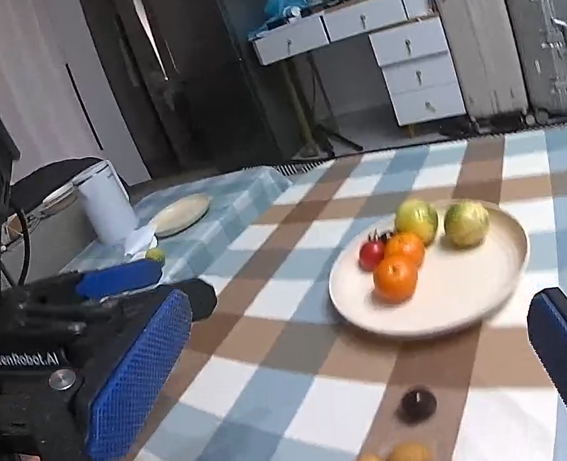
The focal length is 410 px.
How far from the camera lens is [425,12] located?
61.83 inches

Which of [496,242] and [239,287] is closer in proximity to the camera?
[496,242]

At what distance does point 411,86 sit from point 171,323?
1.919m

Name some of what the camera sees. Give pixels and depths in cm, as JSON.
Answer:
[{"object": "cream plate", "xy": [467, 284], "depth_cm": 35.3}, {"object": "dark round fruit", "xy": [416, 405], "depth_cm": 25.5}]

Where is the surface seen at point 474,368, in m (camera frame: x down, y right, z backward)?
(0.110, 0.140, -0.278)

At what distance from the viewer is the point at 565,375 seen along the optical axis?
3.09 inches

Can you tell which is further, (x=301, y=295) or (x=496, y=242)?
(x=301, y=295)

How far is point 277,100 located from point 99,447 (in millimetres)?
2358

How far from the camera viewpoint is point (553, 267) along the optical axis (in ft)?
1.041

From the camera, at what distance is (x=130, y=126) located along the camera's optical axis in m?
3.022

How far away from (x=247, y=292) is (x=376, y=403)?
0.249m

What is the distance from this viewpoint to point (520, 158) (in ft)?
1.654

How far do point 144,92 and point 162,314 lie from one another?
2.987 meters

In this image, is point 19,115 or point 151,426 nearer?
point 151,426

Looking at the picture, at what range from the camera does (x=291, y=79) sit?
227.9 cm

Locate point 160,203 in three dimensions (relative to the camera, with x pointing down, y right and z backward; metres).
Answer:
(-0.086, -0.432, -1.387)

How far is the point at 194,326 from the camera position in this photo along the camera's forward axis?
48.9 centimetres

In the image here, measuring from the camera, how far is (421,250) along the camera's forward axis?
0.395m
